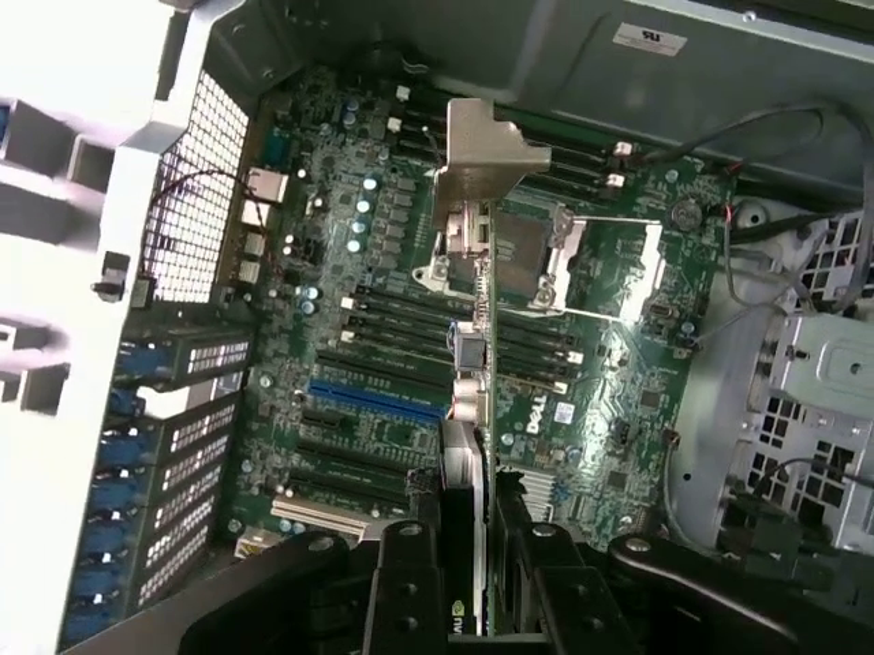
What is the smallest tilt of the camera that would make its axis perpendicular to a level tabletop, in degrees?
0

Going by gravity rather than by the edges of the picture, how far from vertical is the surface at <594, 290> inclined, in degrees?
88

